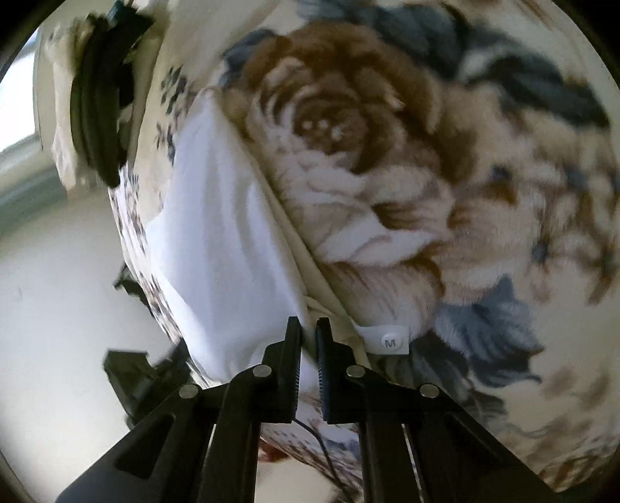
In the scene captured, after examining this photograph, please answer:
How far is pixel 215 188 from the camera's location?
0.15m

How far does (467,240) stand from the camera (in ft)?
0.27

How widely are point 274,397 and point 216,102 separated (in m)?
0.18

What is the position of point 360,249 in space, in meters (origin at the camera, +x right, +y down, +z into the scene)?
(0.026, -0.007, 0.119)

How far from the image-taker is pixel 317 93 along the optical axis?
0.10 m

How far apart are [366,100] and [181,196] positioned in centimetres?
15.7

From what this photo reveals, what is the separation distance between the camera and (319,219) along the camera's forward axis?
0.13 metres

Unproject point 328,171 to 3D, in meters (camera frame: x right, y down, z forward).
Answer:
(0.010, -0.045, 0.112)

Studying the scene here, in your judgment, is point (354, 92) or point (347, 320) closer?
point (354, 92)

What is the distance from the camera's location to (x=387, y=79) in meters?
0.07

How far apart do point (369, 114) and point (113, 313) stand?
6.693 ft

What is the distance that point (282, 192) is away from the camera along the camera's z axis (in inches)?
5.40

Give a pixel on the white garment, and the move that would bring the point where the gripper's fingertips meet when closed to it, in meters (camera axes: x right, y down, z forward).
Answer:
(217,232), offset (-0.065, -0.058, 0.028)

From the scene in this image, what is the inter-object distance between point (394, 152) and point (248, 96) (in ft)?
0.35

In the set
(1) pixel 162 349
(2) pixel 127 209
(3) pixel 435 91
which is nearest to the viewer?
(3) pixel 435 91

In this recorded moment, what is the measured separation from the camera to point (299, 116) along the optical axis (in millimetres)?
110

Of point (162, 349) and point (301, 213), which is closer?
point (301, 213)

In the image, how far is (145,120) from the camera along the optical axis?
0.846 feet
